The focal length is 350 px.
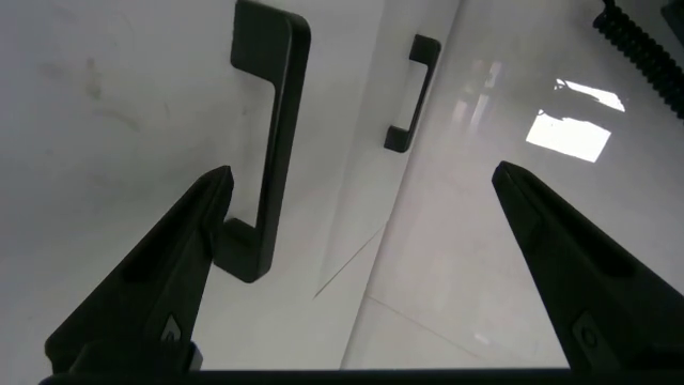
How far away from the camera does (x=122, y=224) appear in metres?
0.110

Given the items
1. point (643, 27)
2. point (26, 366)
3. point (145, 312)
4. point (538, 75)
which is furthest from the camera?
point (538, 75)

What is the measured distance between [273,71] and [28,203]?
73 millimetres

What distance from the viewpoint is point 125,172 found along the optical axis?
0.340ft

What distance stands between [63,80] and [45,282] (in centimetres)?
5.5

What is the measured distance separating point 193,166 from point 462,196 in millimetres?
435

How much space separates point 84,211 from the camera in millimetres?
97

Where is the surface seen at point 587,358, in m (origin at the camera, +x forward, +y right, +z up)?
(0.085, 0.060, -0.039)

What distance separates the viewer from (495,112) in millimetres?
442

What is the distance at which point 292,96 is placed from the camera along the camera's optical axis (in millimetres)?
116

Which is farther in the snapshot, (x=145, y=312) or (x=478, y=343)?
(x=478, y=343)

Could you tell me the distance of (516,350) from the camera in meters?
0.549

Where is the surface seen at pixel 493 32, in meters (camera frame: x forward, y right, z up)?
(0.412, 0.178, 0.192)

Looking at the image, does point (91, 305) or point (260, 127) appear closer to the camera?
point (91, 305)

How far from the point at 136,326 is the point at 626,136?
49.4 cm

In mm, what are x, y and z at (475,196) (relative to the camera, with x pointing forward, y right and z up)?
(492, 187, 1)

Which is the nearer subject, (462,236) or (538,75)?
(538,75)

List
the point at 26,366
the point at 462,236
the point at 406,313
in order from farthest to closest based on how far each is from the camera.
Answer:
the point at 406,313 > the point at 462,236 > the point at 26,366

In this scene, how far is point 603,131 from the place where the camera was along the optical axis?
0.400 m

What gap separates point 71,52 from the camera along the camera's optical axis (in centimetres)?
8.2

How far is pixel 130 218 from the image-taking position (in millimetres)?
112

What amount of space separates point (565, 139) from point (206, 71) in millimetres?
436

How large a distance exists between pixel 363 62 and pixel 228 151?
129 millimetres
